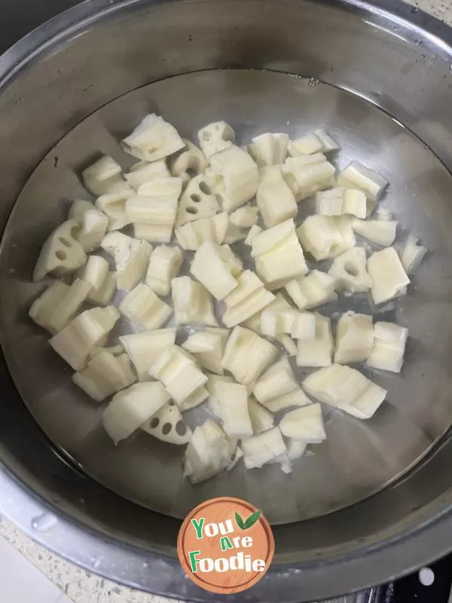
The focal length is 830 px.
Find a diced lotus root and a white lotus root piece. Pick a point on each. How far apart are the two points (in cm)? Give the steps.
Diced lotus root: at (196, 201), depth ≈ 45.2 cm
White lotus root piece: at (345, 390), depth ≈ 41.2 cm
Difference in the image plane ≈ 12.4 cm
Depth difference = 45.2 - 41.2 = 4.0 cm
Distance = √(difference in the image plane² + depth difference²) = √(12.4² + 4.0²) = 13.0 cm
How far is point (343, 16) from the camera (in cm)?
41.3
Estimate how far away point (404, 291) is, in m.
0.44
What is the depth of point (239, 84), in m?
0.46
